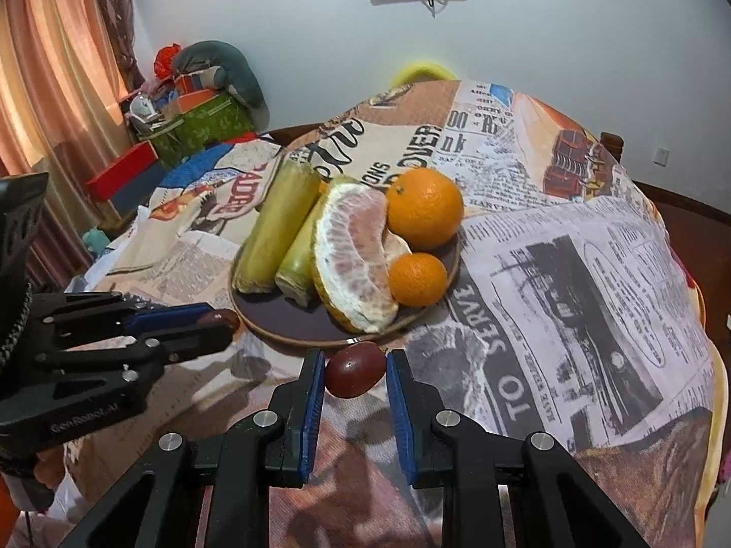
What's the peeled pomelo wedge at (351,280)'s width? 0.050 metres.
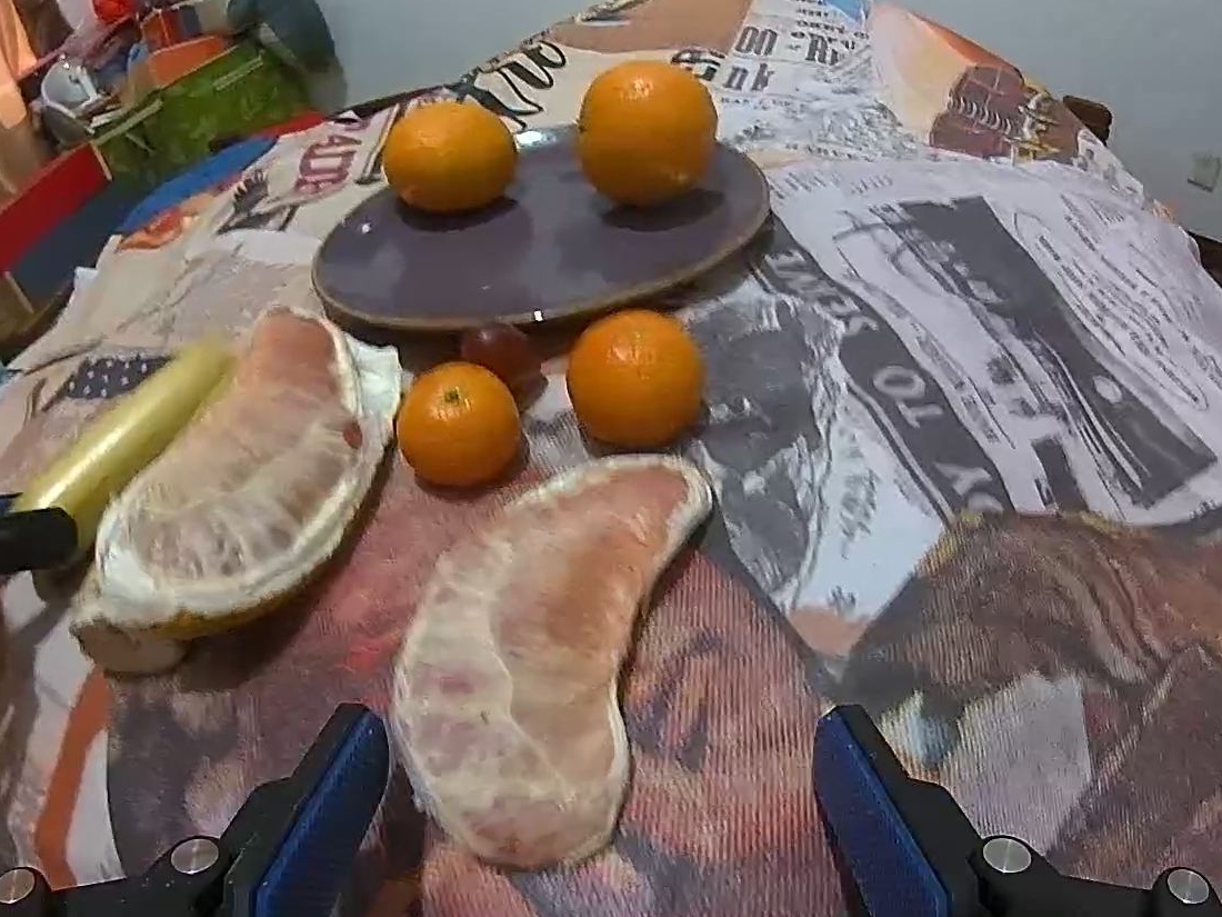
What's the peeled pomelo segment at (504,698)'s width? 0.042 metres.
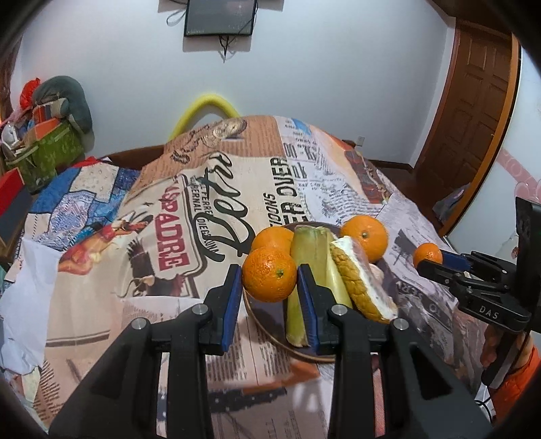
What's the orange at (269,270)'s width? 0.030 metres.
